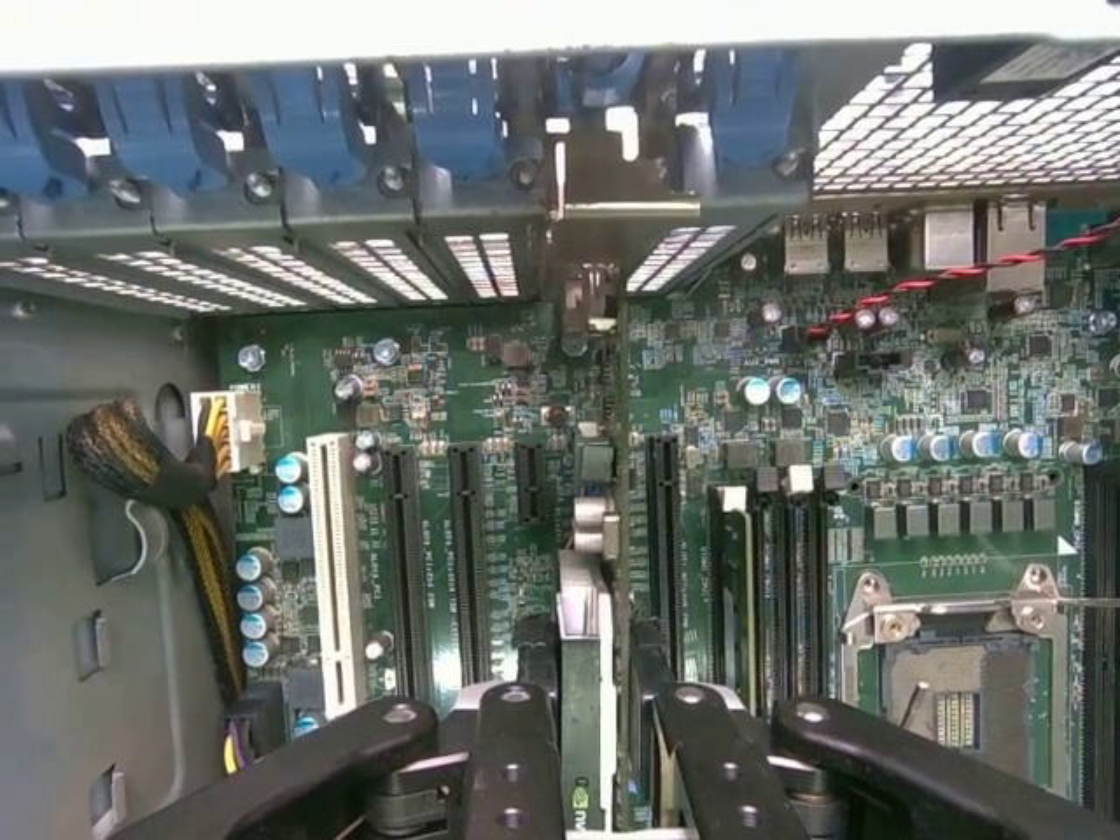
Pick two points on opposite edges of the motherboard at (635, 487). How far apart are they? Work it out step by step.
Physical span ~ 26.4 cm
Endpoints: (266, 457), (1082, 525)
Apparent span = sqrt((1082 - 266)**2 + (525 - 457)**2) = 819 px
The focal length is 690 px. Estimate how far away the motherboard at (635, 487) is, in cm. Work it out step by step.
Depth = focal length * physical span / apparent span = 690 * 26.4 / 819 = 22.2 cm
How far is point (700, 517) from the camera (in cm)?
22.0
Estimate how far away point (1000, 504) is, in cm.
21.9
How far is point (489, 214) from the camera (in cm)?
10.8
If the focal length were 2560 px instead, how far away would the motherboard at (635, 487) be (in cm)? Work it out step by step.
Depth = focal length * physical span / apparent span = 2560 * 26.4 / 819 = 82.5 cm
